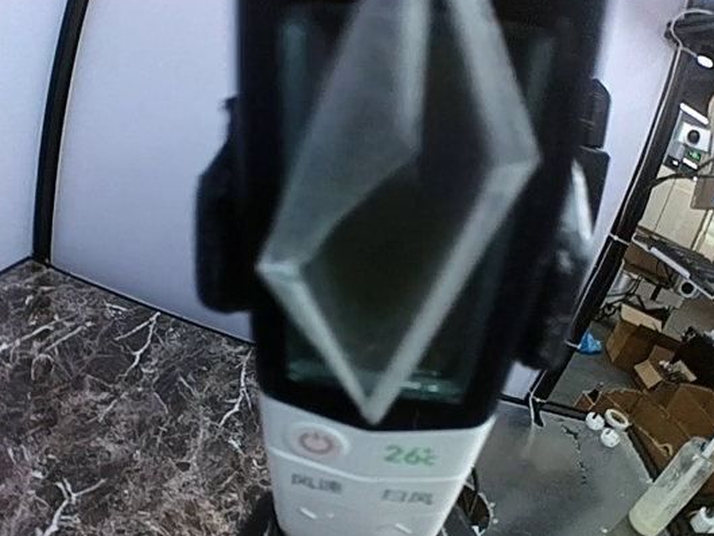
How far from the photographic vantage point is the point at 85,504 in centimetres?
37.0

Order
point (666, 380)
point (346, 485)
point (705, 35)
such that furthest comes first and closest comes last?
point (666, 380)
point (705, 35)
point (346, 485)

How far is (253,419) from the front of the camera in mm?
585

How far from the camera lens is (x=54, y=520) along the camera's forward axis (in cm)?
33.6

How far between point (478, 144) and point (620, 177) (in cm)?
77.2

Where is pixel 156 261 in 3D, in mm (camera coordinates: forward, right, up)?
(791, -365, 11)

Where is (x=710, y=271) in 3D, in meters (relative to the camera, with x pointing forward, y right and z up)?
(0.604, 0.578, -0.007)

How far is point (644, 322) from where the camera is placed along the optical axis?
10.637ft

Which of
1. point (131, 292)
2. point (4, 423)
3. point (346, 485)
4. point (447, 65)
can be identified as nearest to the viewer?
point (447, 65)

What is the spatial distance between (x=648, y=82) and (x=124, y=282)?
39.41 inches

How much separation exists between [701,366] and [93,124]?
149.04 inches

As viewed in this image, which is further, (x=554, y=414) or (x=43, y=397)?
(x=554, y=414)

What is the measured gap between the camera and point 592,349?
326.4 cm

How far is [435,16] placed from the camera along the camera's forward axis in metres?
0.04

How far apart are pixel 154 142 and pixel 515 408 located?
802 millimetres

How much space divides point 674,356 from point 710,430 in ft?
5.74

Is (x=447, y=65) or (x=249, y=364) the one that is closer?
(x=447, y=65)

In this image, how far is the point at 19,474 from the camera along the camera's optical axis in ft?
1.18

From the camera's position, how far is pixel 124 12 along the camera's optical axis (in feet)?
2.11

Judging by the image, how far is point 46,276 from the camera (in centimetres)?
69.6

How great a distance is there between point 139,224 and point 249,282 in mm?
821

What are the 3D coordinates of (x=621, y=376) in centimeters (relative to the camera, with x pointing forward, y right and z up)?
(303.7, 199.8, -81.6)
